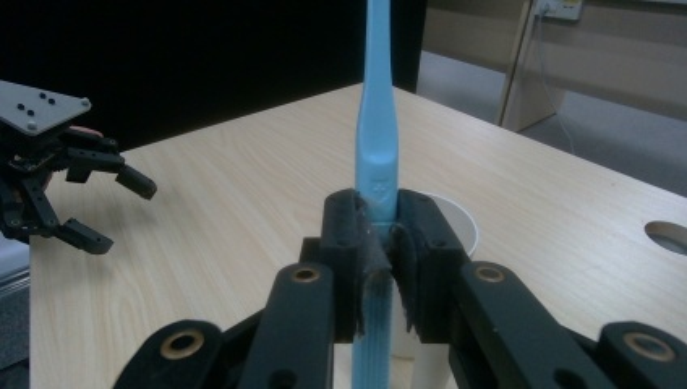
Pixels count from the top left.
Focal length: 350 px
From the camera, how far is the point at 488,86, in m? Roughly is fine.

I'd estimate 1.52 meters.

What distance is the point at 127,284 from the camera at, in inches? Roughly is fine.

The point at 127,284 sits about 12 inches away.

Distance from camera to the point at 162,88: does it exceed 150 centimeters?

Nope

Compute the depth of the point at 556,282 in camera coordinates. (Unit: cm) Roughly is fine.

I'd say 30 centimeters.

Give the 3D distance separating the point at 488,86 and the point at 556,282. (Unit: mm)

My estimate is 1414 millimeters.

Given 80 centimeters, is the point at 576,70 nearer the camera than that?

Nope

